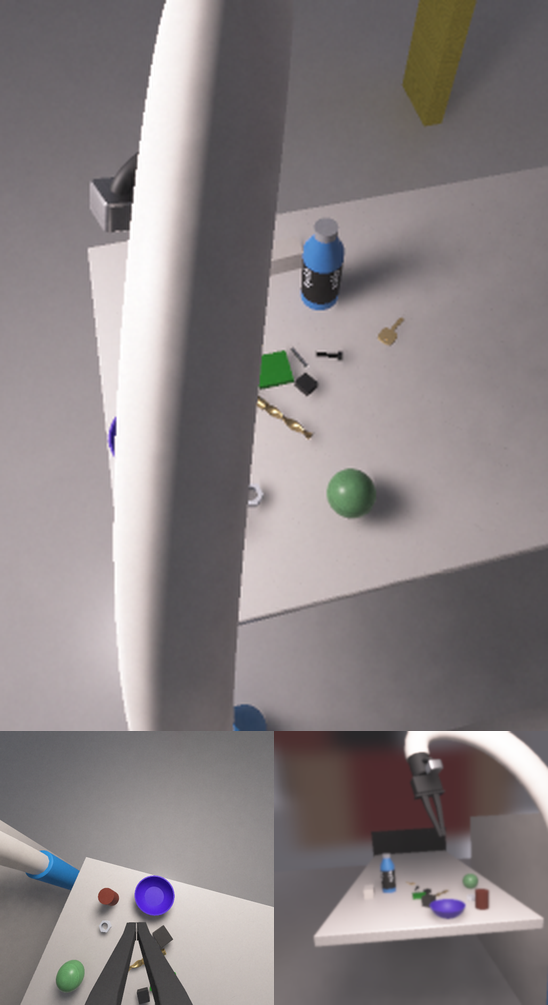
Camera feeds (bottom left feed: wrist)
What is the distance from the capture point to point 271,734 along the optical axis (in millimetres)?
1457

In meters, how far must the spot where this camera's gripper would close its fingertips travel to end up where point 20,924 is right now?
0.579

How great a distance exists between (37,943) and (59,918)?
392mm

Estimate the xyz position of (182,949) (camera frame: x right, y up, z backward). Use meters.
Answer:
(0.104, -0.186, -0.324)

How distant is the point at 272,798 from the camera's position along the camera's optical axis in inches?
47.94

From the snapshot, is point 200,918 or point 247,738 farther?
point 247,738

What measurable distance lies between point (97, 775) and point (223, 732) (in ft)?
4.795

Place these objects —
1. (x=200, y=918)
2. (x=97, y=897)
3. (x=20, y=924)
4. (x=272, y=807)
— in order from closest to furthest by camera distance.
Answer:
(x=200, y=918), (x=97, y=897), (x=20, y=924), (x=272, y=807)

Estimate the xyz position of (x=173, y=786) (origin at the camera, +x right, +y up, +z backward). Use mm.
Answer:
(353, 799, -1382)

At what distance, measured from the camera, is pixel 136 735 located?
1.695 meters

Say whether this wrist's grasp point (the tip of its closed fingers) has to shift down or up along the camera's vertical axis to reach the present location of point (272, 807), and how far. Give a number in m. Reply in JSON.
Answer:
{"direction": "up", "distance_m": 0.574}

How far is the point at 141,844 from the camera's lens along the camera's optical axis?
1217mm

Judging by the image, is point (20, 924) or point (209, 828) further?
point (209, 828)

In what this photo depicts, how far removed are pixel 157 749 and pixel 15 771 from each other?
1724mm

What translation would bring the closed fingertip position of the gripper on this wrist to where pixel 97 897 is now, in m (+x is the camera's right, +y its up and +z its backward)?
(-0.108, -0.017, -0.231)

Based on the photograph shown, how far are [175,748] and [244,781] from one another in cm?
80.4

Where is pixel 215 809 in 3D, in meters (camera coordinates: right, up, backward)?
(0.694, 0.517, -1.246)

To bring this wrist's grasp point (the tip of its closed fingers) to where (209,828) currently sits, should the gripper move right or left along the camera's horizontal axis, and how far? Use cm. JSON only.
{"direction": "right", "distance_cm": 61.3}

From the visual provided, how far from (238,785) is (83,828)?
1.500 metres

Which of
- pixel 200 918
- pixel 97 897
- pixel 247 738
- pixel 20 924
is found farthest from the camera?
pixel 247 738

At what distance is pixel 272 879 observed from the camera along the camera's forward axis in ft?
3.317

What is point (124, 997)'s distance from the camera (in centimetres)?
30.7

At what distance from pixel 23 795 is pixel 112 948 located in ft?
6.577

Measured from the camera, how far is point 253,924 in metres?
0.324

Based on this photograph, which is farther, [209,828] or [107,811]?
[107,811]

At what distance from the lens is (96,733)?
179.2 cm

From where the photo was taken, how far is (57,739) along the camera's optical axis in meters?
1.848
